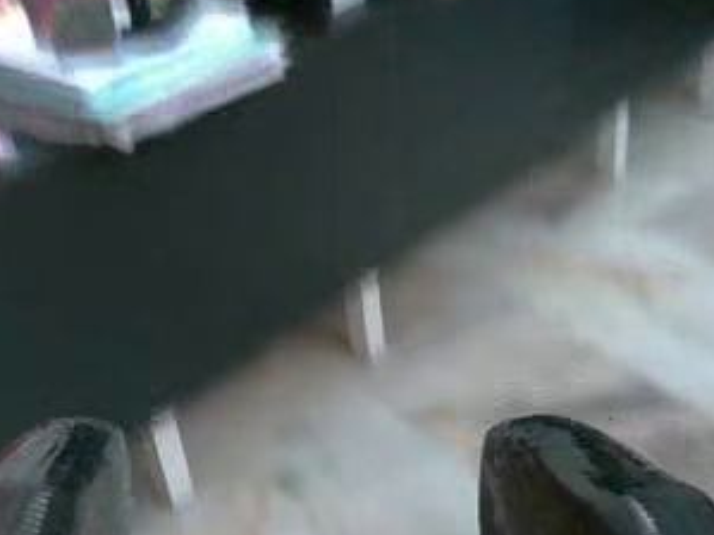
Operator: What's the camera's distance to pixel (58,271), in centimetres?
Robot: 89.1cm
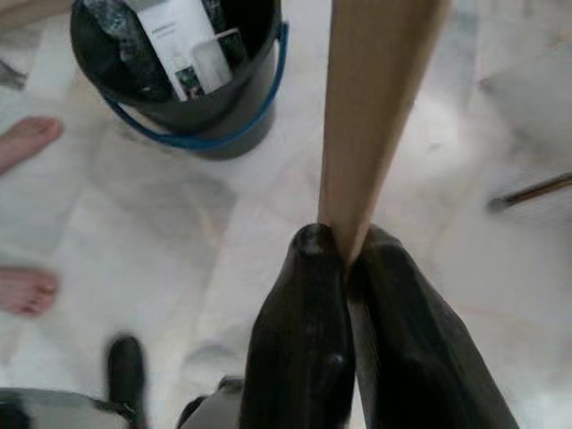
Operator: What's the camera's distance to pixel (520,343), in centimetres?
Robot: 68.9cm
